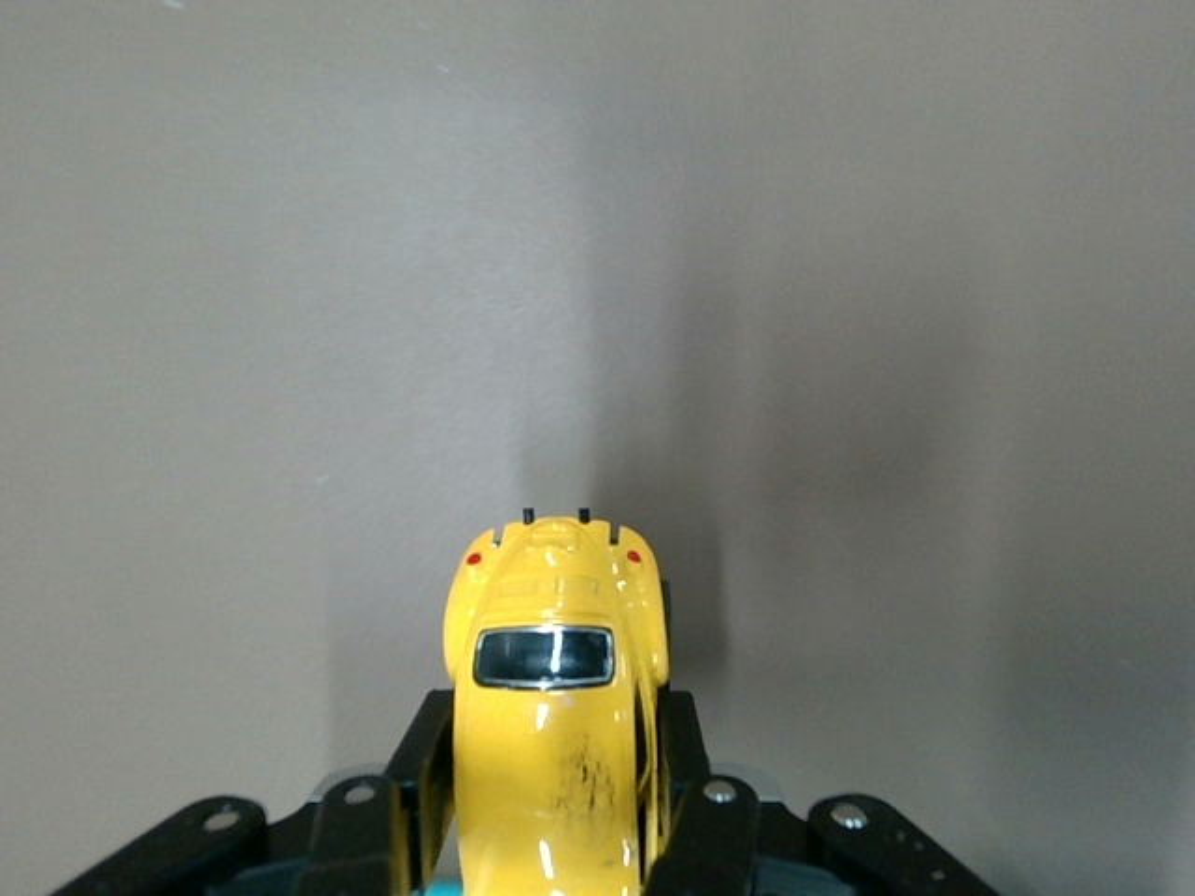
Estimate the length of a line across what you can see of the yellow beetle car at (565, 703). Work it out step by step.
Real span ~ 3.9 cm
Edges: (454, 703), (656, 703)
Span in pixels = 656 - 454 = 202 px
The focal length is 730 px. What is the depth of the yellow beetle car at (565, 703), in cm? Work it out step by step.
Distance = focal length * real span / span in pixels = 730 * 3.9 / 202 = 14.1 cm
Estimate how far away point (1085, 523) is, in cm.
26.6
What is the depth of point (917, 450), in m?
0.262
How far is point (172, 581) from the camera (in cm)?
27.2
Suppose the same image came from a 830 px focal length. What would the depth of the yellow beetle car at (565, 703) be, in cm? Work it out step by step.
Distance = focal length * real span / span in pixels = 830 * 3.9 / 202 = 16.0 cm
